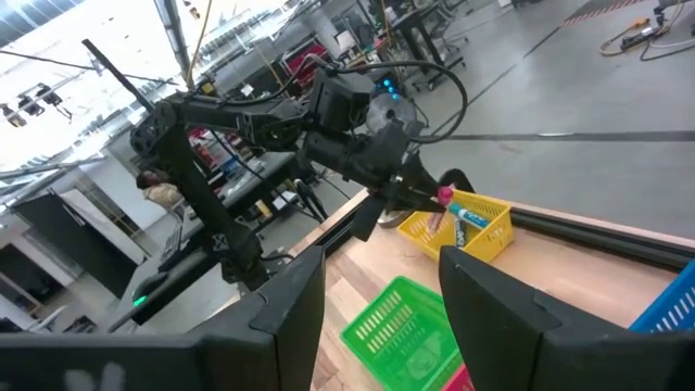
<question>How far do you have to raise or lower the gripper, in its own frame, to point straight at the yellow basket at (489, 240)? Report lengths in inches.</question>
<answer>6.3 inches down</answer>
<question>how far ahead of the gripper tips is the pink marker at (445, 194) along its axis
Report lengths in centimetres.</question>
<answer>about 35.3 centimetres</answer>
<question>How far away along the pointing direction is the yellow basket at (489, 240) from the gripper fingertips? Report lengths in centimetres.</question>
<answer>about 31.7 centimetres</answer>
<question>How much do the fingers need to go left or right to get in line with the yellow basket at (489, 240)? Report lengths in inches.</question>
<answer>6.8 inches to the right</answer>
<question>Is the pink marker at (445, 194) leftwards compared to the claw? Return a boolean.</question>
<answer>false</answer>
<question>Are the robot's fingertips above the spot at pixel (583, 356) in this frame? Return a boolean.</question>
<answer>true</answer>
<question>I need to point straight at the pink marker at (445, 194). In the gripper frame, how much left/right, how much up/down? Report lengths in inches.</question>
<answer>4.7 inches to the right and 4.3 inches down</answer>
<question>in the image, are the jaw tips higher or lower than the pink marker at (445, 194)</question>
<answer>lower</answer>
